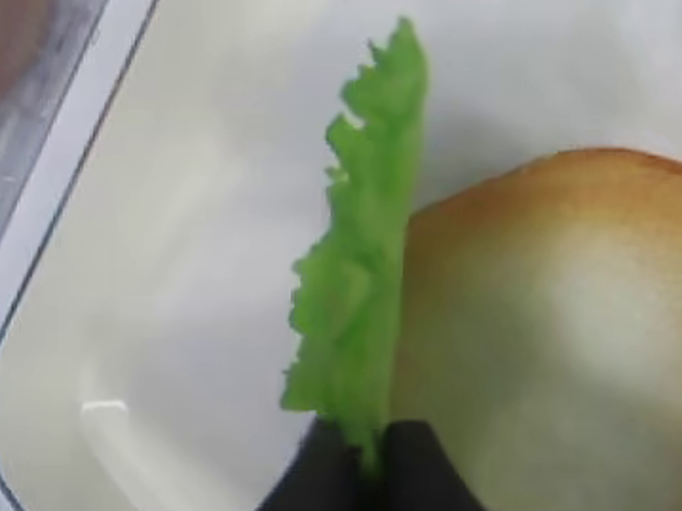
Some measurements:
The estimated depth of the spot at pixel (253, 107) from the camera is 239 mm.
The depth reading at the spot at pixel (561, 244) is 168 mm.
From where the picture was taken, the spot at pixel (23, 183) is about 303 mm away.
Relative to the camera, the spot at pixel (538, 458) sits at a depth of 167 mm.
